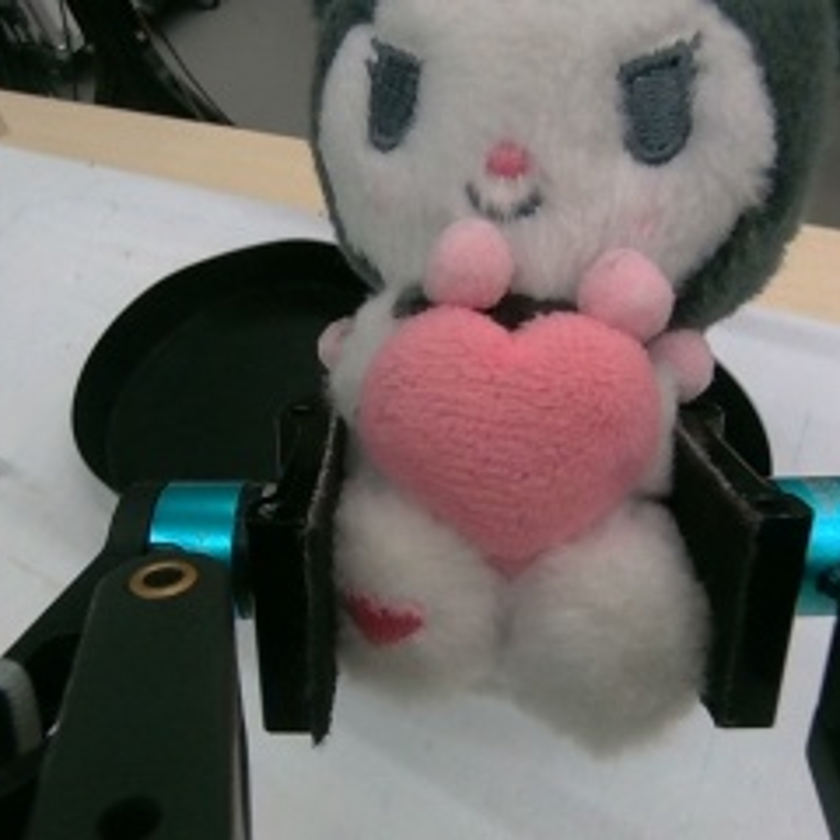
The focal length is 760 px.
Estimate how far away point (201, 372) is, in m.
0.38
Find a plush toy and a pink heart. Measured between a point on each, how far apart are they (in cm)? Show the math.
Plush toy: pixel (565, 145), depth ~ 7.9 cm
Pink heart: pixel (509, 421), depth ~ 7.7 cm
Offset across the image ~ 3.0 cm
Depth offset = 7.9 - 7.7 = 0.2 cm
Straight-line distance = sqrt(offset across the image**2 + depth offset**2) = sqrt(3.0**2 + 0.2**2) = 3.0 cm
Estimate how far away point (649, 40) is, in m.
0.08
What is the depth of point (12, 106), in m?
0.65
